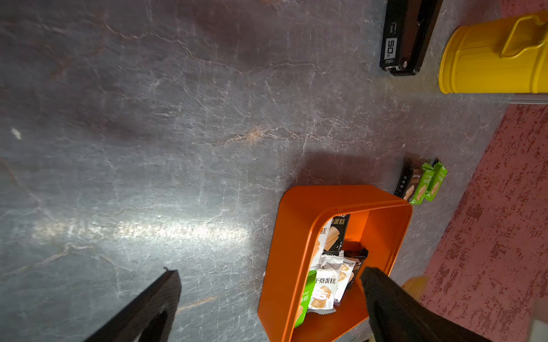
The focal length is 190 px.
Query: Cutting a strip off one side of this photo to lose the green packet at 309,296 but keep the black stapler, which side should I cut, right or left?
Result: Left.
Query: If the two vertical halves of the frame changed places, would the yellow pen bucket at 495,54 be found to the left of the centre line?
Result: Yes.
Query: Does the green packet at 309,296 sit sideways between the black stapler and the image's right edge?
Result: No.
